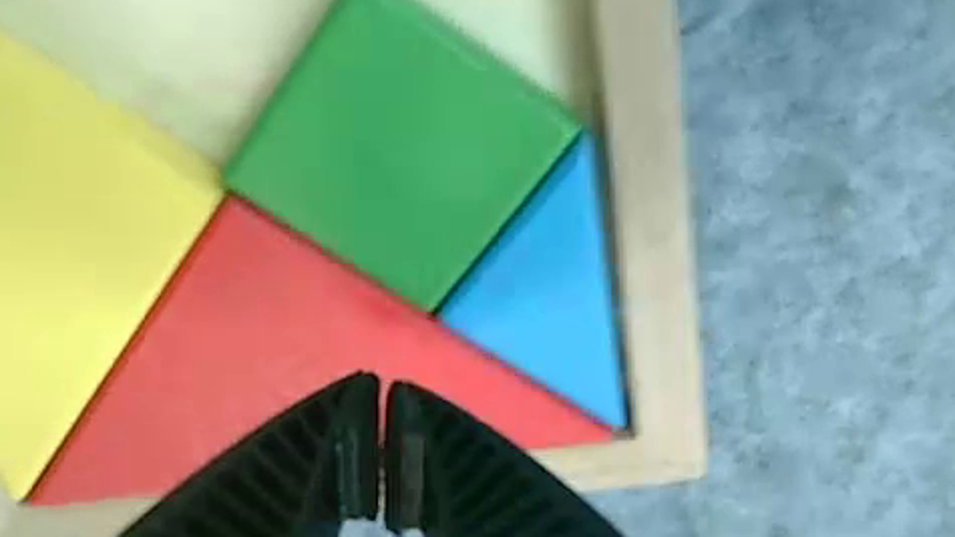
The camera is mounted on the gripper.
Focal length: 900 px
I'm wondering how far the red triangle near (260, 320) is from the yellow triangle near (37, 212). Reply in plain English.
=> The 3D distance between the yellow triangle near (37, 212) and the red triangle near (260, 320) comes to 0.034 m.
If I'm looking through this camera, how far away is the yellow triangle near (37, 212)? Reply in plain English.
=> The camera depth at the yellow triangle near (37, 212) is 0.124 m.
For a two-finger grasp, how wide is the green square? Reply in plain English.
=> The green square has a width of 0.035 m.
What distance is the green square from the camera at? Reply in plain English.
=> From the viewpoint of this photo, the green square is 0.118 m away.
